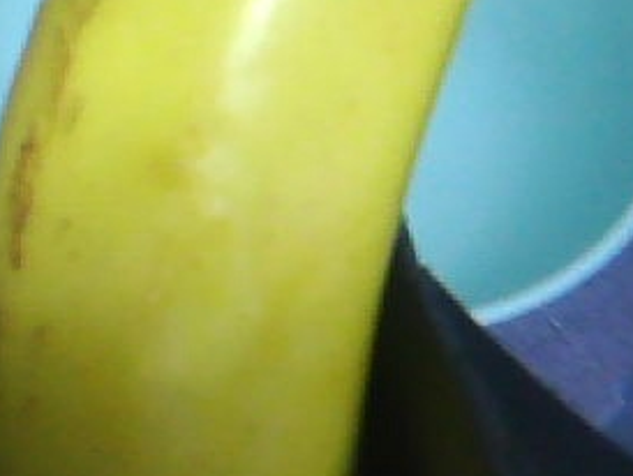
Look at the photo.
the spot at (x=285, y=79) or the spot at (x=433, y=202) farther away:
spot at (x=433, y=202)
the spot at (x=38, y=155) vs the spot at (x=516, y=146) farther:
spot at (x=516, y=146)
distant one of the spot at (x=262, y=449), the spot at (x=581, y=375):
spot at (x=581, y=375)
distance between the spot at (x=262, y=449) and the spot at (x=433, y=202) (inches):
9
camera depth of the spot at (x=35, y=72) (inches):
4
